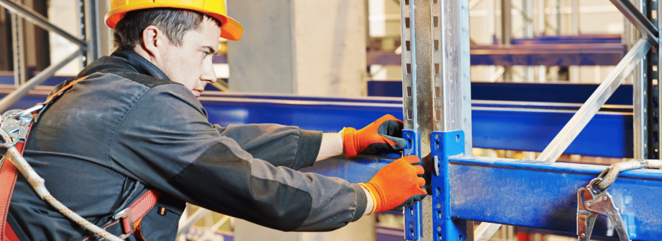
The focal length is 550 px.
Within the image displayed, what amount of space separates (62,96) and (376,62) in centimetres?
546

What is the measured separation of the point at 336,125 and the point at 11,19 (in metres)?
8.52

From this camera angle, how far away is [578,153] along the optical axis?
8.19 ft

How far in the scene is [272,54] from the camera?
464cm

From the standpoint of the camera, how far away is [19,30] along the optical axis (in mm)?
7785

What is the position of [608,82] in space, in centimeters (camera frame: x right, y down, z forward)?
(127, -18, 254)

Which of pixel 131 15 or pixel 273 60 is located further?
pixel 273 60

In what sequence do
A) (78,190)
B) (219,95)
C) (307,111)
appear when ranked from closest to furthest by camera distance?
(78,190) → (307,111) → (219,95)

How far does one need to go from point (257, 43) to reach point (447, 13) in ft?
9.96

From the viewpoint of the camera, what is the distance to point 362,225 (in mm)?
5336

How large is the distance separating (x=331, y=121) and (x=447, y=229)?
40.9 inches

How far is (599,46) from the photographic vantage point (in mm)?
5816

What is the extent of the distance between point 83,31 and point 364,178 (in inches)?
117

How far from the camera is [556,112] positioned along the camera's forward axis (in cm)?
249

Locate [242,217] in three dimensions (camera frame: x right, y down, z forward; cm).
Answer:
(-28, 30, 172)

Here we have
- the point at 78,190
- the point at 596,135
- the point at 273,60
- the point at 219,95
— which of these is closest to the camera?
the point at 78,190

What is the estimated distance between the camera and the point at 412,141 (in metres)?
1.99

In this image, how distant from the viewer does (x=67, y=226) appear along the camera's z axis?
5.59ft

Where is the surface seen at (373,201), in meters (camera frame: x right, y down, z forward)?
(0.14, 0.28, 1.89)

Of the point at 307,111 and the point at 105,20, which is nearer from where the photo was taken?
the point at 105,20

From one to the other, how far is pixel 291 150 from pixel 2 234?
1.05m

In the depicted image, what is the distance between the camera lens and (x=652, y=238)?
5.07 ft

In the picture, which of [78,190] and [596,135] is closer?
[78,190]
